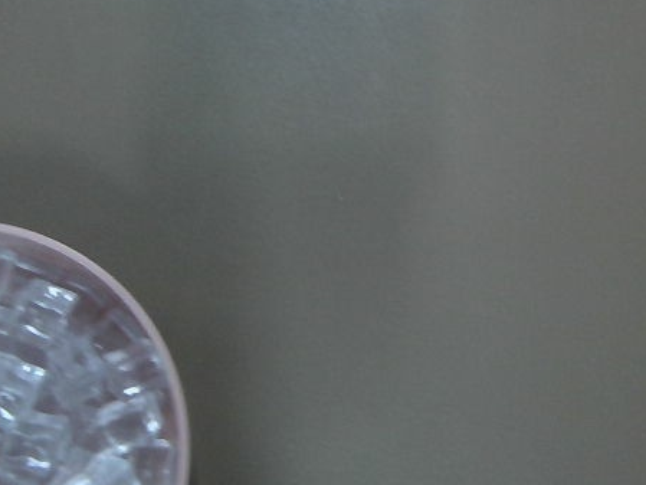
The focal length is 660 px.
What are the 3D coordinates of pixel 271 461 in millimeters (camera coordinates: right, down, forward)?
(-29, 121, 372)

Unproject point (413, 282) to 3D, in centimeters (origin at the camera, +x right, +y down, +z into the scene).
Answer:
(5.2, 2.3, 38.2)

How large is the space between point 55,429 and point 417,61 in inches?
10.89

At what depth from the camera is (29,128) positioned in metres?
0.382

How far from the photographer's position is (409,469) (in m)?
0.374

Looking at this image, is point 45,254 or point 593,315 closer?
point 45,254

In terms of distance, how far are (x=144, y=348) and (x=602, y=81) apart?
0.989ft

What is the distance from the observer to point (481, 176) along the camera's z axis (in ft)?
1.272

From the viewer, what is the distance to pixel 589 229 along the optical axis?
387 mm

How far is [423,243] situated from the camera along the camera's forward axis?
0.384m

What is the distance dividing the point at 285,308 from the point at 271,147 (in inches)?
3.68

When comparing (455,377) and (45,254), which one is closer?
(45,254)

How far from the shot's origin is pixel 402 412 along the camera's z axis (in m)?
0.377

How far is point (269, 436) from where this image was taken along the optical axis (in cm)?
37.3

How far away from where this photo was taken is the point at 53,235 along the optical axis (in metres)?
0.378

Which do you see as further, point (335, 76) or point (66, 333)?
point (335, 76)

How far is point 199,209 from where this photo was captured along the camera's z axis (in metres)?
0.382

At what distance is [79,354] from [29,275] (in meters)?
0.044

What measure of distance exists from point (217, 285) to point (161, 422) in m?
0.089

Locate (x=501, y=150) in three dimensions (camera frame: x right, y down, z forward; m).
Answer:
(0.105, -0.054, 0.389)

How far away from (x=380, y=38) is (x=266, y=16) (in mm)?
69
